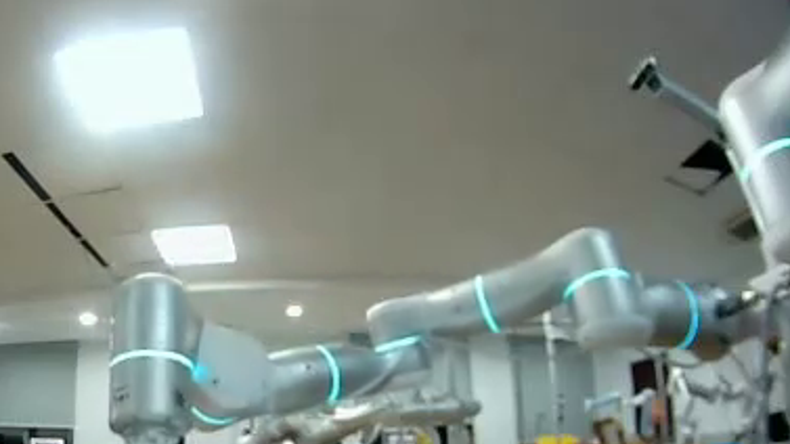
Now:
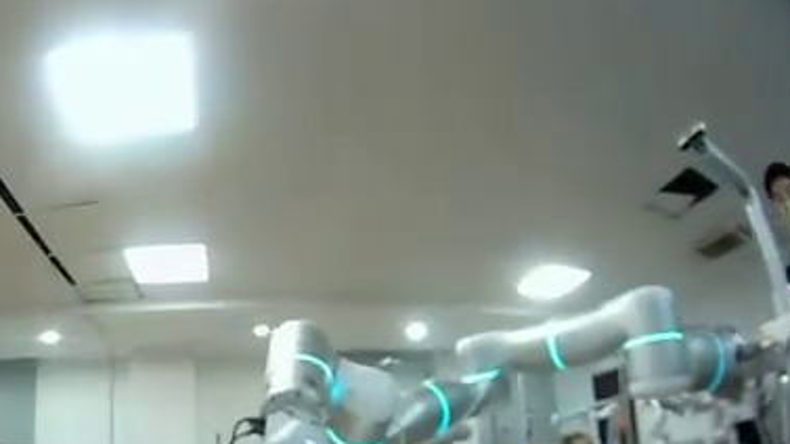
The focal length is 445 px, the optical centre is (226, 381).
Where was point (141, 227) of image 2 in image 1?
[164, 210]
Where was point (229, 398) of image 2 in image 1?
hidden
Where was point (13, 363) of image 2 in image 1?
[54, 344]
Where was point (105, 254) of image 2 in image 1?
[134, 237]
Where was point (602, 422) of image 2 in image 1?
[637, 409]
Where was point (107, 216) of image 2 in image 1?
[131, 201]
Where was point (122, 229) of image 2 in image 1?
[147, 213]
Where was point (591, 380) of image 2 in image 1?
[629, 367]
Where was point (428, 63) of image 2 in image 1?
[422, 39]
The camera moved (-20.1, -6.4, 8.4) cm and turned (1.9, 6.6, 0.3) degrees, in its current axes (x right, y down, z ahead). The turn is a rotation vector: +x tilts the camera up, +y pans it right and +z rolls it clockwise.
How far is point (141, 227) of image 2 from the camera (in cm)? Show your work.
Match in image 1: (164, 210)
Lens distortion: too large to triangulate
Depth by eye ≈ 282.0 cm
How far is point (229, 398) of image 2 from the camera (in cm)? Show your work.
Match in image 1: hidden, so can't triangulate
Depth by eye ≈ 498.9 cm
